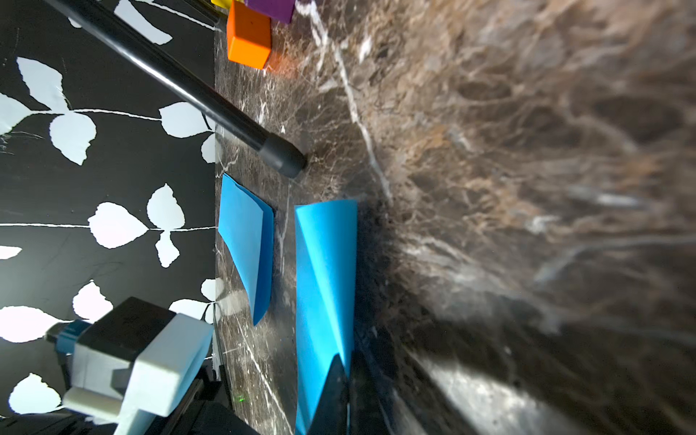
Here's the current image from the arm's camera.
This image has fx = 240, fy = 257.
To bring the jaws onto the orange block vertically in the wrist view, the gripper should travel 13 cm up.
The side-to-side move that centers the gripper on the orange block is 8 cm to the left.
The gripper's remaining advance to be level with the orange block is 17 cm.
